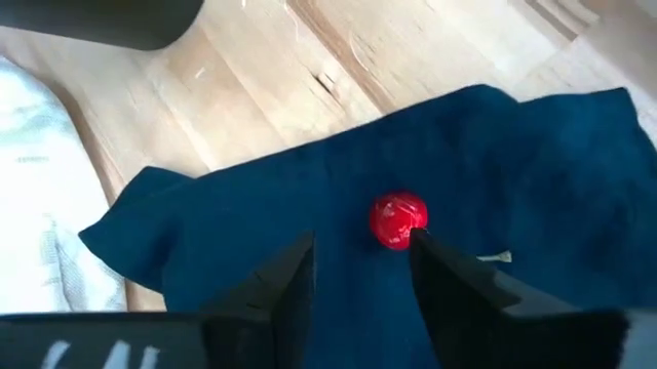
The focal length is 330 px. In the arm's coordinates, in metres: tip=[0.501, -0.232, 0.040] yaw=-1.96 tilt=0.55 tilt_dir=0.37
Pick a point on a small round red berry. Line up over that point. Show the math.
Small round red berry: at (397, 219)
Where the gripper would land: (383, 233)
Offset right in the image ≈ 0.005 m
Offset up in the image ≈ 0.005 m
Image right, in the arm's axes = (cos(yaw), sin(yaw)) = (cos(-1.96), sin(-1.96)) = (-0.379, -0.925)
Image up, in the arm's axes = (-sin(yaw), cos(yaw)) = (0.925, -0.379)
Move = offset right * image right + offset up * image up = 0.005 * (-0.379, -0.925) + 0.005 * (0.925, -0.379) = (0.003, -0.007) m
Target = tip + move = (0.501, -0.232) + (0.003, -0.007) = (0.504, -0.239) m
Length of the move = sqrt(0.003^2 + (-0.007)^2) = 0.008 m
Lined up already (within 0.02 m)? 0.008 < 0.02, so yes
